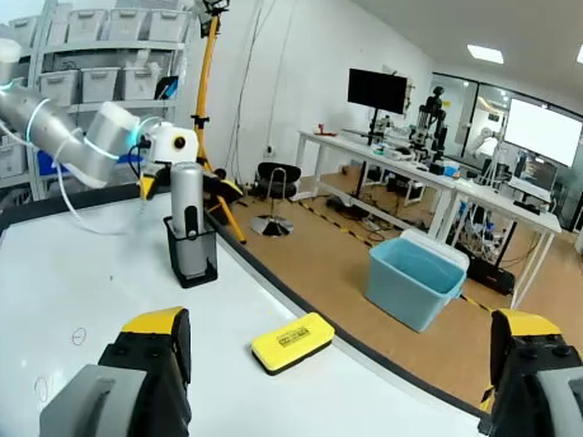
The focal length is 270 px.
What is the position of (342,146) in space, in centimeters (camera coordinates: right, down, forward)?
(41.3, -59.5, 213.7)

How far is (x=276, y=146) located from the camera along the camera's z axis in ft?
10.201

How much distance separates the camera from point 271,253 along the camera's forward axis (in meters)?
1.934

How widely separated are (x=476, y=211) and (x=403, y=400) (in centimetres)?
291.6

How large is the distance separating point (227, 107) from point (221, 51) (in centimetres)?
58.4

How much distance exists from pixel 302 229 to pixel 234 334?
197.4 cm

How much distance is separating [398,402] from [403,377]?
44mm

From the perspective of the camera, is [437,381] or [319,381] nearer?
[319,381]

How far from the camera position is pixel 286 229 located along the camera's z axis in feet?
7.290

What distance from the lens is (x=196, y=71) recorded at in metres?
2.128

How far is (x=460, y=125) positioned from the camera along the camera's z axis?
15.017ft

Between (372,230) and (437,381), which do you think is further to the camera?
(372,230)

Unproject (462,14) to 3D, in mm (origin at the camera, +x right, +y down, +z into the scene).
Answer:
(2001, -2537, 2070)

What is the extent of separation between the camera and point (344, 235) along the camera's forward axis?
2.282m

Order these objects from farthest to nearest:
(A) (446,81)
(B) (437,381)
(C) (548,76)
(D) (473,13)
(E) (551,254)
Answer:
(A) (446,81) > (C) (548,76) > (E) (551,254) > (D) (473,13) > (B) (437,381)

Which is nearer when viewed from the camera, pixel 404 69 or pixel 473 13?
pixel 473 13

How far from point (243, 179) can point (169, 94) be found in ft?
4.770

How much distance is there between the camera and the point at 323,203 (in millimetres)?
2871

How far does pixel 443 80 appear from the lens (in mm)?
4560

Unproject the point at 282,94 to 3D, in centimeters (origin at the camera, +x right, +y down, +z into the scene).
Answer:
(-14.2, -140.4, 284.1)

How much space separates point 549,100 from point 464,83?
1.938 metres

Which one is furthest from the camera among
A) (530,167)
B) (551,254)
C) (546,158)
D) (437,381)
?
(551,254)

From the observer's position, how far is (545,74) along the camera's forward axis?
2415 millimetres
